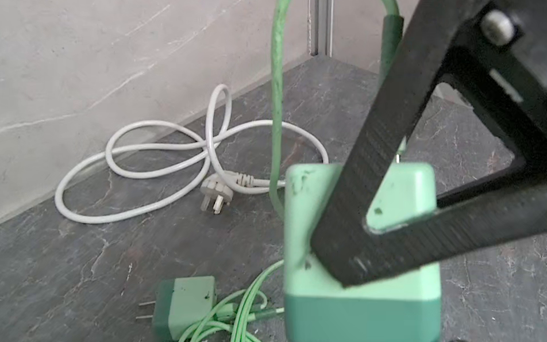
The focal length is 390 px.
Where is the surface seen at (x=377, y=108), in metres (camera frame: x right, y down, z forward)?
(0.025, -0.014, 0.088)

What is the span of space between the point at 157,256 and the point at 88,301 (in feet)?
0.21

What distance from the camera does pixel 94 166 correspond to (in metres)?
0.51

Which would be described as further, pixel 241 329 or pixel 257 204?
pixel 257 204

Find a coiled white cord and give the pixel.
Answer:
(170, 148)

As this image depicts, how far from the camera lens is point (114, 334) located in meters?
0.35

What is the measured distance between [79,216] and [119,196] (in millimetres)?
43

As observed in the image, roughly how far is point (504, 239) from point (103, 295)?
0.37m

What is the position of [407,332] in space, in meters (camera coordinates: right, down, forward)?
(0.034, 0.037, 0.094)

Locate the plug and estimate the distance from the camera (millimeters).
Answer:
[361,307], 96 millimeters

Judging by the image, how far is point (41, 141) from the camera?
1.573 feet

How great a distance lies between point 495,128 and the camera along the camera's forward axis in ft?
0.38

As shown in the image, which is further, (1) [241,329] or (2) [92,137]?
(2) [92,137]

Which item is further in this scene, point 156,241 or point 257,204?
point 257,204

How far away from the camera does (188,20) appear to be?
551mm

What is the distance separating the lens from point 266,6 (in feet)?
2.12

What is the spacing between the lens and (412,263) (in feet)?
0.29

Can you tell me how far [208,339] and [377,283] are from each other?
25.9cm

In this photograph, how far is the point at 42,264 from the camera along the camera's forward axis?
407mm
